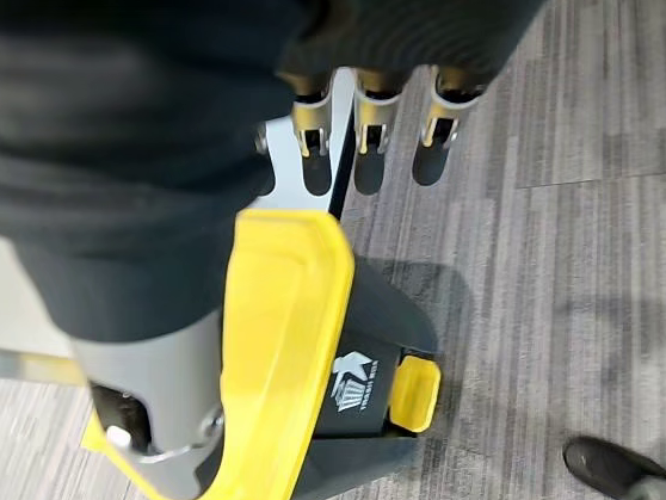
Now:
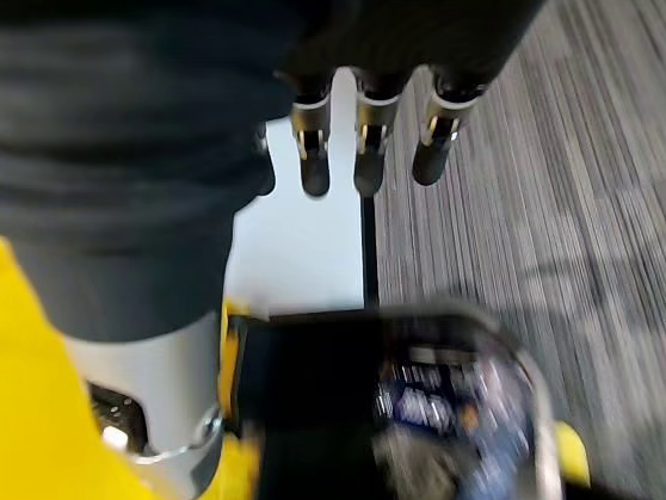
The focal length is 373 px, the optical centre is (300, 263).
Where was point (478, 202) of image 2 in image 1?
[423, 187]
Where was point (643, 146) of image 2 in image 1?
[558, 161]
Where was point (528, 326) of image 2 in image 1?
[430, 292]
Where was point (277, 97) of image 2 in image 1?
on the gripper
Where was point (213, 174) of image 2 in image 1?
on the gripper
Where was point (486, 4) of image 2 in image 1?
on the gripper
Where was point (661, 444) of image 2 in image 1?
[497, 393]
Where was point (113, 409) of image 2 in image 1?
on the gripper
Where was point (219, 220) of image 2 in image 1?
on the gripper
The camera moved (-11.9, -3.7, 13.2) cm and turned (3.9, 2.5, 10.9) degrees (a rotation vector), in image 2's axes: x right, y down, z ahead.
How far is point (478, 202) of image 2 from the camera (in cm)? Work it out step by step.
Match in image 1: (423, 187)
Lens distortion: small
With the camera's turn undone = (423, 187) rotated by (-3.9, -2.5, -10.9) degrees = (390, 194)
Parallax in x = 390 - 478 = -88 px
Pixels from centre = 390 - 300 = 90 px
Depth = (focal length * move right - pixels from centre * move ahead) / parallax = (373 * (-11.9) - 90 * 13.2) / (-88) = (-4438.7 - 1188) / (-88) = -5626.7 / (-88) = 63.9 cm
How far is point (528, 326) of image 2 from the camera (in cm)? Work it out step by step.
Match in image 1: (430, 292)
Lens distortion: small
With the camera's turn undone = (430, 292) rotated by (-3.9, -2.5, -10.9) degrees = (418, 294)
Parallax in x = 418 - 528 = -110 px
Pixels from centre = 418 - 300 = 118 px
Depth = (focal length * move right - pixels from centre * move ahead) / parallax = (373 * (-11.9) - 118 * 13.2) / (-110) = (-4438.7 - 1557.6) / (-110) = -5996.3 / (-110) = 54.5 cm
